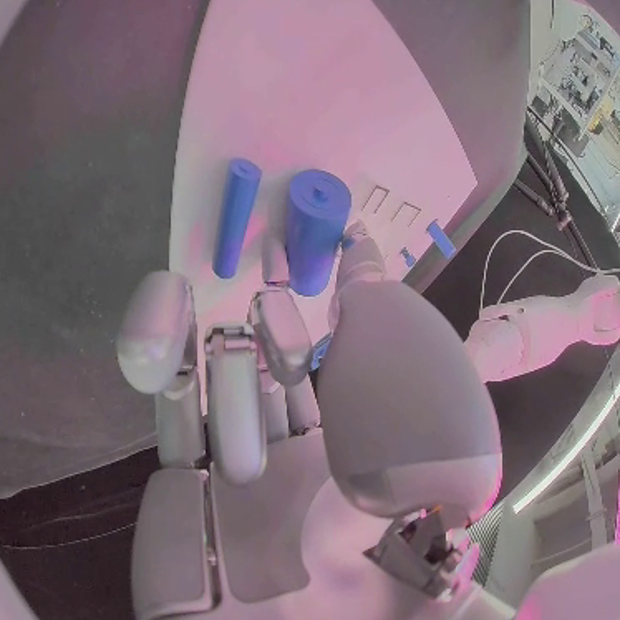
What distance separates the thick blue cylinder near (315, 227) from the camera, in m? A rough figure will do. That's 0.10 m.
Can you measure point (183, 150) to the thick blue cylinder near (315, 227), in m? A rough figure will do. Best guess: 0.06 m.
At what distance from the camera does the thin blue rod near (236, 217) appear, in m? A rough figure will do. 0.10 m or so.
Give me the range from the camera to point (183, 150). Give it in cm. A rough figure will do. Roughly 7 cm.
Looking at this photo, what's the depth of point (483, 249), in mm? I'd estimate 598 mm.
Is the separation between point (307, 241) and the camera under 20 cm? yes
